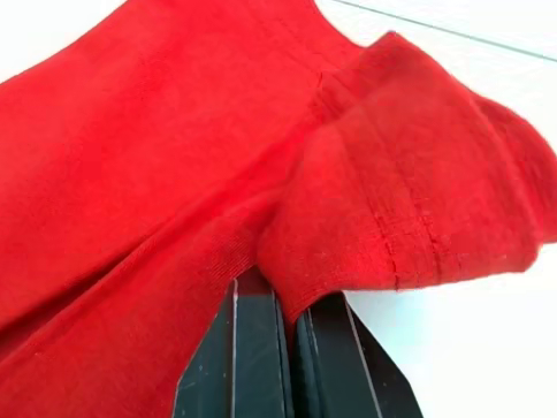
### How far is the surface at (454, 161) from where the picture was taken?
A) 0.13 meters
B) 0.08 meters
B

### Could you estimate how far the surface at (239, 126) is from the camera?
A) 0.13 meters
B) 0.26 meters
A

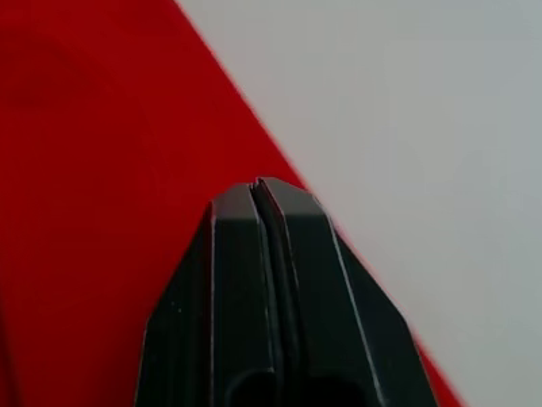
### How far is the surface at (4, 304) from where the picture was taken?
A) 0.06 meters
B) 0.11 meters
B

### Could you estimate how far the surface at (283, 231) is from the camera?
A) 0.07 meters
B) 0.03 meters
A

